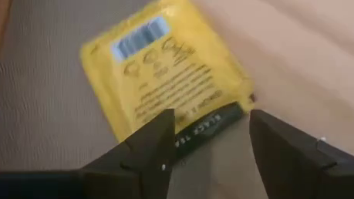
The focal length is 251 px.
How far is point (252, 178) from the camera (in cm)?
10.9
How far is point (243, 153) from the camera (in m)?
0.113
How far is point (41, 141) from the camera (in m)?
0.126
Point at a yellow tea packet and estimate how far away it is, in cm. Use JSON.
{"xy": [166, 75], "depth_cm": 12.0}
